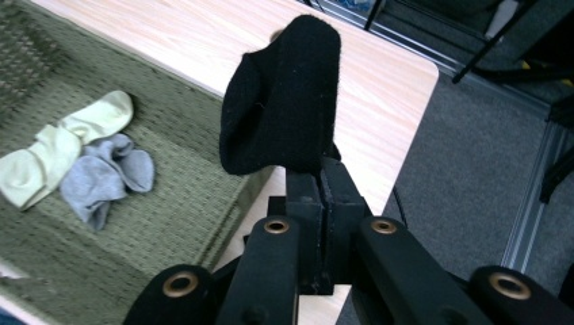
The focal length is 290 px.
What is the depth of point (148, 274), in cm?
37.1
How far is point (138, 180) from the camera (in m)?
0.39
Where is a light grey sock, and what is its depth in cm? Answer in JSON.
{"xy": [92, 186], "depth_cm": 37.3}
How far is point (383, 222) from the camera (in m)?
0.08
